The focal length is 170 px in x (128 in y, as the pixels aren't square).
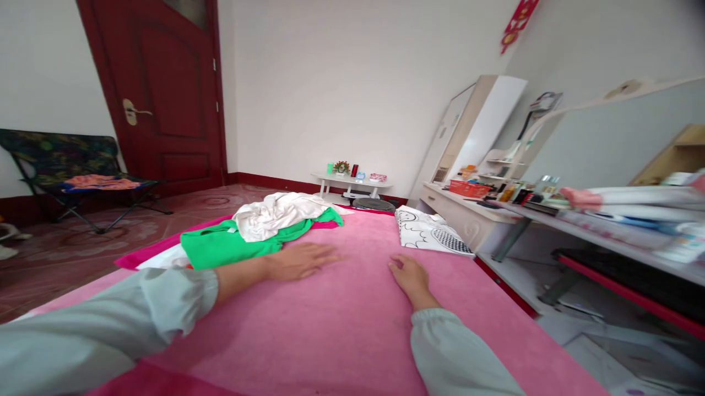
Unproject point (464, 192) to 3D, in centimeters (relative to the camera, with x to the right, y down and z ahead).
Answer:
(74.5, -3.6, 109.1)

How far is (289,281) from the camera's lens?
0.34m

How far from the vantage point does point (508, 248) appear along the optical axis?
66.4 cm

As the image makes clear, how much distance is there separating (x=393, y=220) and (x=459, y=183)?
2.473 ft

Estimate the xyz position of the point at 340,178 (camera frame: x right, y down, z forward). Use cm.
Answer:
(-11.3, -31.9, 222.2)

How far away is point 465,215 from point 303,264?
2.805 feet

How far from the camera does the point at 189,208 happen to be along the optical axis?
1880 millimetres

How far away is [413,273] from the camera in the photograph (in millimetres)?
366

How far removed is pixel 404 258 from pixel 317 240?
255 mm

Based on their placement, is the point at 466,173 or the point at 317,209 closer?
the point at 317,209

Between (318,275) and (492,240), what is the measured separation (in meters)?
0.73

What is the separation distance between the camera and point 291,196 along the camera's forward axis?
68.3 centimetres

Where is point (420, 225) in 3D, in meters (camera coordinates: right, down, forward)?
(0.278, 0.147, 0.657)

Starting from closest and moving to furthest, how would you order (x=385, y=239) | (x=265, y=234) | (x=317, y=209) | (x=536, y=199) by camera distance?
(x=265, y=234) → (x=385, y=239) → (x=317, y=209) → (x=536, y=199)

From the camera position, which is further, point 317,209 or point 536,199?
point 536,199

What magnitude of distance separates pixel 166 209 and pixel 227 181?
125.1 cm

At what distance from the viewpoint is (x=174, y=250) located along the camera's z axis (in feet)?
1.15

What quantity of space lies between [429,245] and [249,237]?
52.8cm

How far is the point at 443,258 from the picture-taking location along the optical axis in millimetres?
515

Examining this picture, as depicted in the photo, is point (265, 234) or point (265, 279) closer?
point (265, 279)

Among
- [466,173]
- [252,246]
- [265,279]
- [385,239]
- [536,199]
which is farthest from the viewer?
[466,173]

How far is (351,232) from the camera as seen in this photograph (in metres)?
0.59

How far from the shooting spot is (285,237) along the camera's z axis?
0.47 metres
